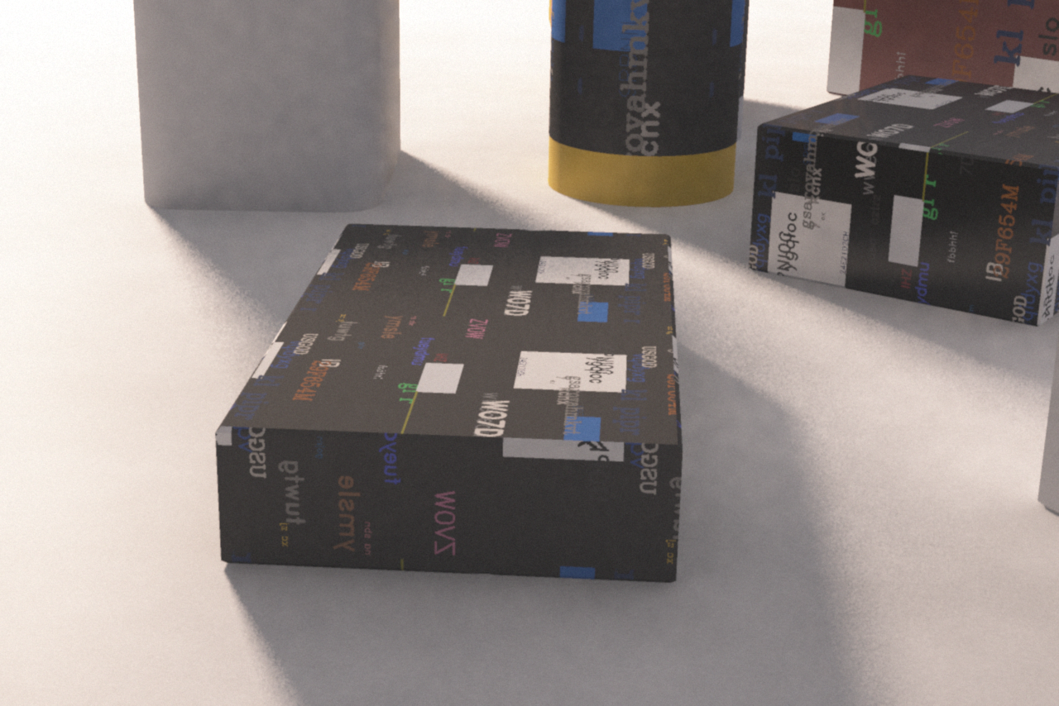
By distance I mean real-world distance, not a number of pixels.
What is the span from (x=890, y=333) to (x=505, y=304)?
10.7cm

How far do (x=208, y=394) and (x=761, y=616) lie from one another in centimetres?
13.5

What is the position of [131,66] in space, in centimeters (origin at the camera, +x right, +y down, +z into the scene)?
(-16.2, -11.7, 69.9)

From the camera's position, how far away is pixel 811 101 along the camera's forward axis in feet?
2.147

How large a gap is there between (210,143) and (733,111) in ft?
0.495

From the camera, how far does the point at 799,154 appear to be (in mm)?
420

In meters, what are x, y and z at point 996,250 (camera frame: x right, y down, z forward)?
(0.108, -0.024, 0.397)

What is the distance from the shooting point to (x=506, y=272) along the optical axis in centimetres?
34.9

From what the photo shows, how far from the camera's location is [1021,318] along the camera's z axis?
1.306 feet

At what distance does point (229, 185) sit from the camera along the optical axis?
0.481 metres

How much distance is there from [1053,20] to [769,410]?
31.4 centimetres

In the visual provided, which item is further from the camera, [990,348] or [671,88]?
[671,88]

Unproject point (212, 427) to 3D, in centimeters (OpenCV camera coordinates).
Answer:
(-6.1, 1.4, 32.9)

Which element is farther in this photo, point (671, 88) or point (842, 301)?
point (671, 88)

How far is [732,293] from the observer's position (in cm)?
41.8

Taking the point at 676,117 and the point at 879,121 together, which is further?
the point at 676,117

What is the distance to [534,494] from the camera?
0.266m

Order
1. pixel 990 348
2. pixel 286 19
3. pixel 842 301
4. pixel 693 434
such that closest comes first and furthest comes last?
pixel 693 434 < pixel 990 348 < pixel 842 301 < pixel 286 19

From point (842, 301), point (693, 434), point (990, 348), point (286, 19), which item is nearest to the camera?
point (693, 434)

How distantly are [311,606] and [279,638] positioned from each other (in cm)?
1.1

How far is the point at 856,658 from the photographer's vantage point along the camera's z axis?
0.818 ft

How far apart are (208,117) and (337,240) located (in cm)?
12.4

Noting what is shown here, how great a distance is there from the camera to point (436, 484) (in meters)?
0.267
